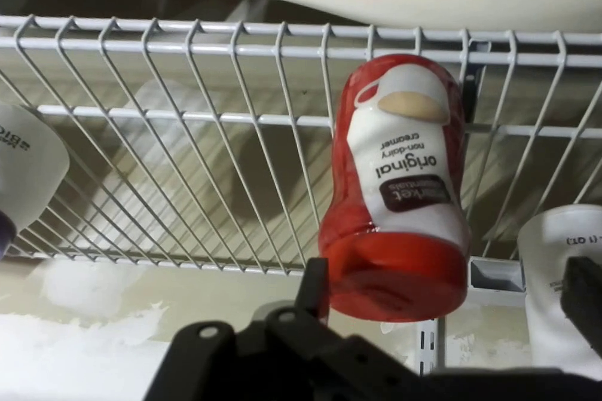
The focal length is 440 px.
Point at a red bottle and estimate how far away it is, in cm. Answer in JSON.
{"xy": [394, 236], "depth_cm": 17.2}
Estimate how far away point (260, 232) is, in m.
0.418
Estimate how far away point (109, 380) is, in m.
0.469
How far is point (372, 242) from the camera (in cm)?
17.3
